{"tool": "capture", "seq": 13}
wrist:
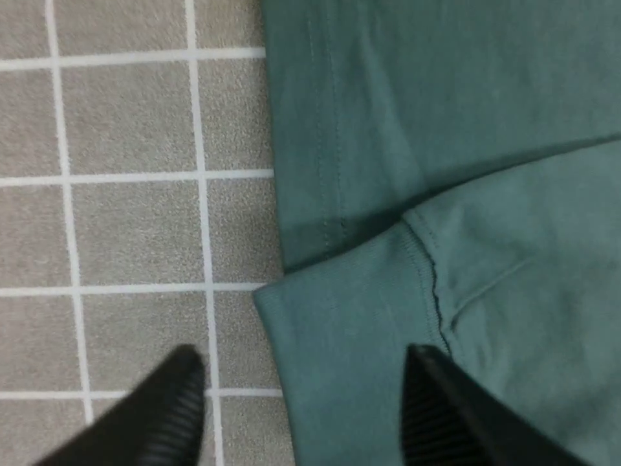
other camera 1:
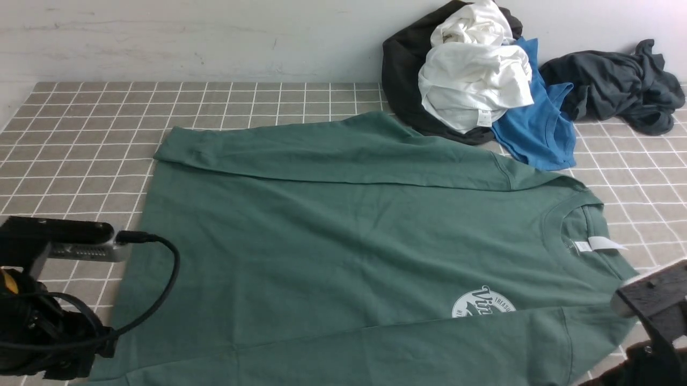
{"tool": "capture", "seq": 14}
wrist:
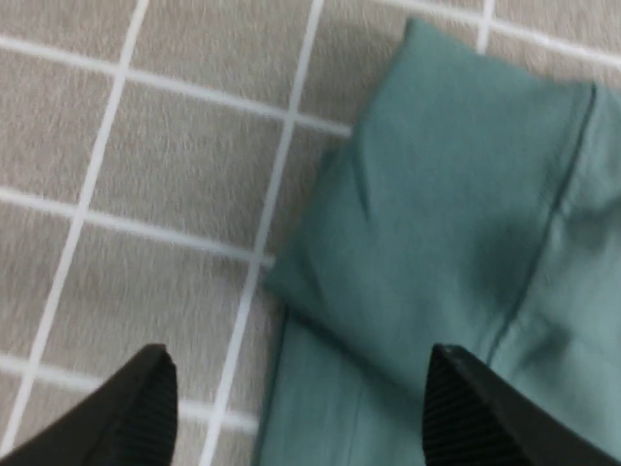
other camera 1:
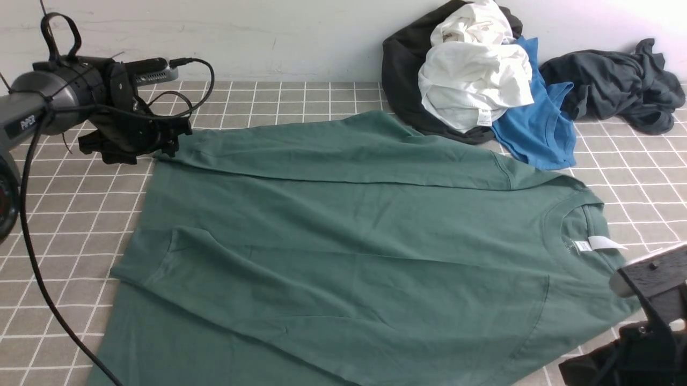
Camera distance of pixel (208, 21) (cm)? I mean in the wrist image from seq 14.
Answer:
16.7 centimetres
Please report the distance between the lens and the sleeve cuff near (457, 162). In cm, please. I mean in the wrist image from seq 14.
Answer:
15.9 centimetres
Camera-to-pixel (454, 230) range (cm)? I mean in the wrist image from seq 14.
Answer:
15.5 centimetres
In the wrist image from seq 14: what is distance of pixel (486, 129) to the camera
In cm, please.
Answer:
16.2 centimetres
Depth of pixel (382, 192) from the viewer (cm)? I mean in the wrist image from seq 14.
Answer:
15.4 centimetres
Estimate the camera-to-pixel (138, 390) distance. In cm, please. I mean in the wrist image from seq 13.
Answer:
9.3 centimetres
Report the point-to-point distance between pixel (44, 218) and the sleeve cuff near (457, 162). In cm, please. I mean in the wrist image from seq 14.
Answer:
11.0 centimetres
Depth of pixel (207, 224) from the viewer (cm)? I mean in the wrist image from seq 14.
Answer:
15.5 centimetres
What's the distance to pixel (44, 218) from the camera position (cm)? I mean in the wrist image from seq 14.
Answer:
15.2 centimetres
